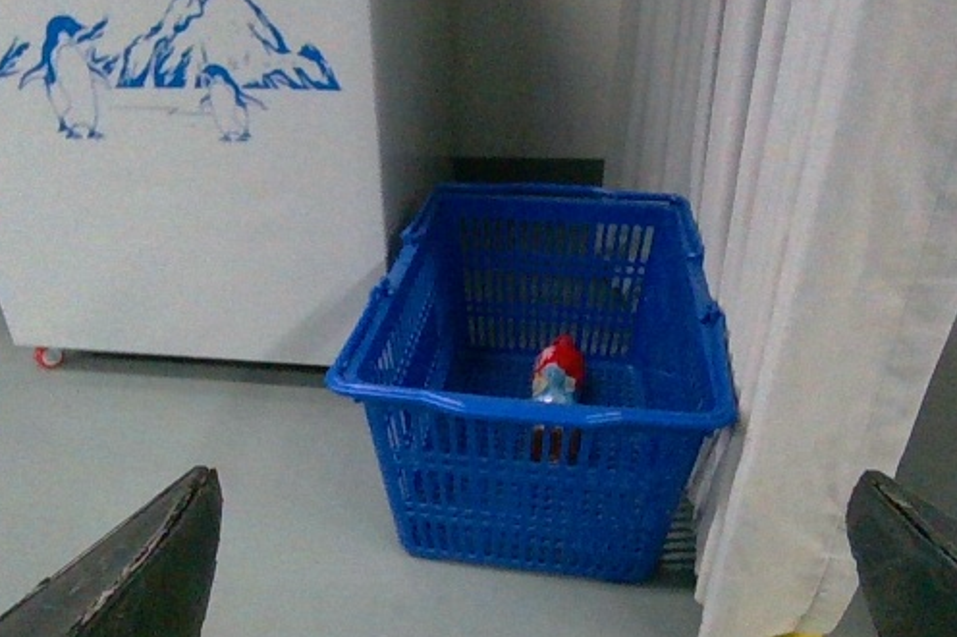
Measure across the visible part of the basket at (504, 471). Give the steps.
Real span ≈ 31.4 cm
Opposite edges: (338, 355), (735, 399)
Span in pixels = sqrt((735 - 338)^2 + (399 - 355)^2) = 399 px
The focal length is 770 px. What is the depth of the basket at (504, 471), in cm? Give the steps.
Distance = focal length * real span / span in pixels = 770 * 31.4 / 399 = 60.6 cm
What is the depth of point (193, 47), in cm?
70.8
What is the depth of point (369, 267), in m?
0.816
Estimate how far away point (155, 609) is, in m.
0.081
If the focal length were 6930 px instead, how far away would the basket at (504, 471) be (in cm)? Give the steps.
Distance = focal length * real span / span in pixels = 6930 * 31.4 / 399 = 545.4 cm
